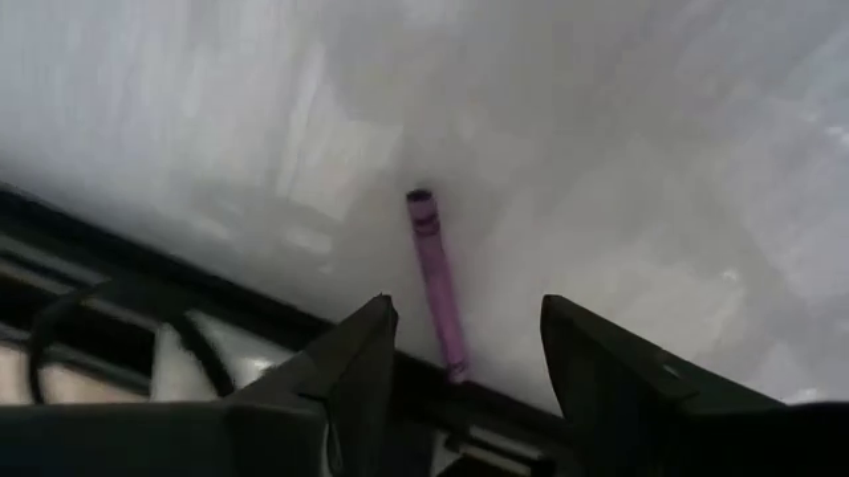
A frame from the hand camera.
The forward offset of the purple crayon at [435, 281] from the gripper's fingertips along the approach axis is 0.9in.
